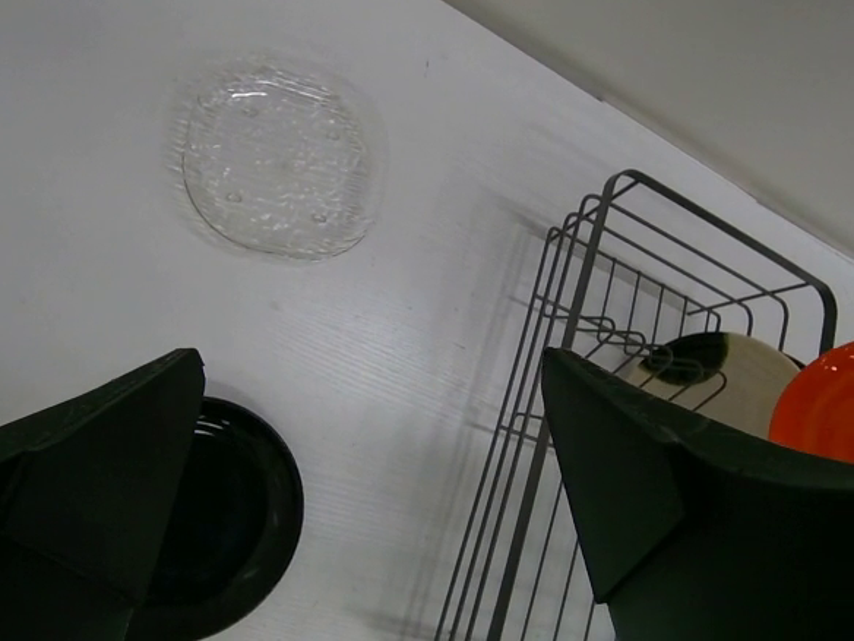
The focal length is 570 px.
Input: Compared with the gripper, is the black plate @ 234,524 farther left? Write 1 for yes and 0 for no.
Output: 1
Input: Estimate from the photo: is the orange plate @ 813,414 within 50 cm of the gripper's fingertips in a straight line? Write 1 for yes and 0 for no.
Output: 1
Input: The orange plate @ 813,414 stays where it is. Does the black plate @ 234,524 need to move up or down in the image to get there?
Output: Up
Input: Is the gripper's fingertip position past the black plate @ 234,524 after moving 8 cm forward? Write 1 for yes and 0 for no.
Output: 1
